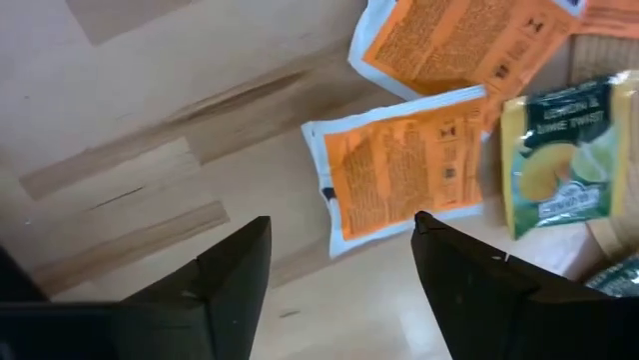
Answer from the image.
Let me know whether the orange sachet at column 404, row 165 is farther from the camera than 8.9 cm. yes
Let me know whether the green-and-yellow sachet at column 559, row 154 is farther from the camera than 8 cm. yes
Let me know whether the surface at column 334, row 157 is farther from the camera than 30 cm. no
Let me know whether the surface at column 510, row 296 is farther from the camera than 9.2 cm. no
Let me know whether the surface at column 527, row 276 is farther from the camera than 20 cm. no
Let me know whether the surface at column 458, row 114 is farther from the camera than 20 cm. no
